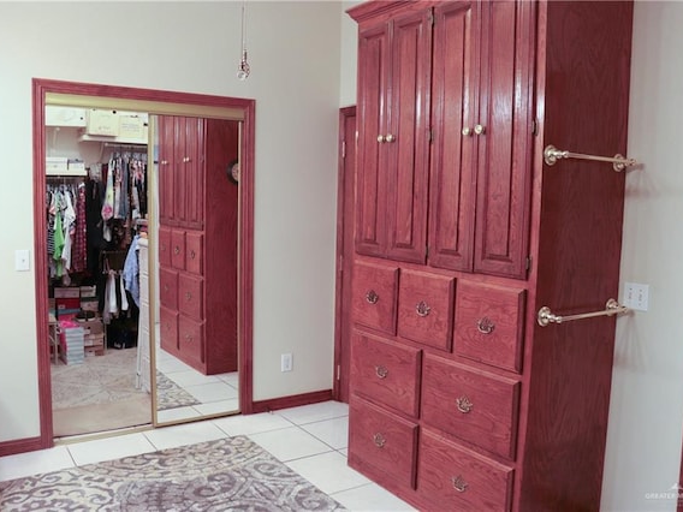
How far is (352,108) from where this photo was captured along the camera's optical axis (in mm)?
4292

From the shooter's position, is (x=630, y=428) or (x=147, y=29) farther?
(x=147, y=29)

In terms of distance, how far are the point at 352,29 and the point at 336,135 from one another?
0.76m

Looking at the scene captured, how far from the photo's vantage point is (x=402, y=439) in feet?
9.65

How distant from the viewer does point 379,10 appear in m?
2.99

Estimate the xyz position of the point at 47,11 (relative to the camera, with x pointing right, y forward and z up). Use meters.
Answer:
(-1.65, 3.29, 1.37)

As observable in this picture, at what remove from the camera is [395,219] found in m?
2.99

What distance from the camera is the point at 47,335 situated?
3.41 meters

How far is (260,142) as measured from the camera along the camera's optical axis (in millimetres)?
4056

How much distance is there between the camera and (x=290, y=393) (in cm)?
433

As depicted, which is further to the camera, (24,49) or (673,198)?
(24,49)

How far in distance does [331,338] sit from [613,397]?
2.25m

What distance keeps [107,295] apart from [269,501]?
1842mm

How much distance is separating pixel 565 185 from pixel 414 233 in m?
0.75

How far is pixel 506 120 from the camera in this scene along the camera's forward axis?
7.84ft

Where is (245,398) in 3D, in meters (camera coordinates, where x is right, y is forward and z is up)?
(-0.67, 4.12, -0.99)

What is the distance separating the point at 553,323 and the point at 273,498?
1610mm

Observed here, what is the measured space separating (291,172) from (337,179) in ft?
1.27

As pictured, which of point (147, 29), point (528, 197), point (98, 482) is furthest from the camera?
point (147, 29)

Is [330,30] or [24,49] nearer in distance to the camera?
[24,49]

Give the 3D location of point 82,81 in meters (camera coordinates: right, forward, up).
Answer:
(-1.51, 3.42, 1.02)

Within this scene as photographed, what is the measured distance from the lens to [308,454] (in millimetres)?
3485

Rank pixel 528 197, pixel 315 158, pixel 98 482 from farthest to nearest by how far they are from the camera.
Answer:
pixel 315 158
pixel 98 482
pixel 528 197
